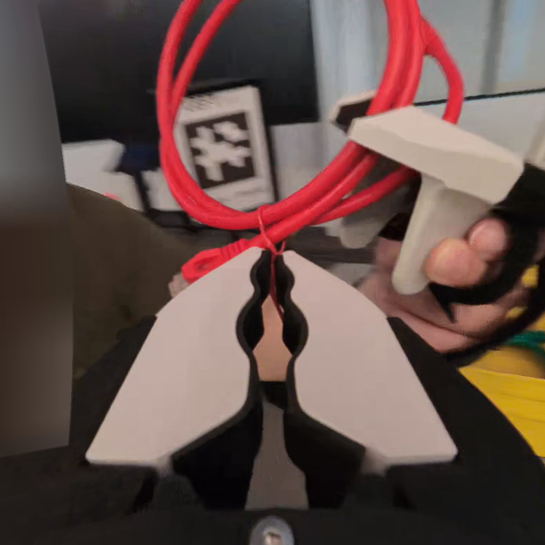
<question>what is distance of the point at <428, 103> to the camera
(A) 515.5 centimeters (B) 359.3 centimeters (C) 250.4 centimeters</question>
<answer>C</answer>
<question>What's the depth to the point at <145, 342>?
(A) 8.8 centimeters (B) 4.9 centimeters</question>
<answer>A</answer>
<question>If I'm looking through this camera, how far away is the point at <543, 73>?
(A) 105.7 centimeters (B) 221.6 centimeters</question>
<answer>B</answer>
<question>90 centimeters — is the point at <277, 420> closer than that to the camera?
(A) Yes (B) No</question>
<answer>A</answer>
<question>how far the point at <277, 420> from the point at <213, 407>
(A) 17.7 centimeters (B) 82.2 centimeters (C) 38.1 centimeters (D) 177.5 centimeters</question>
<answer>C</answer>
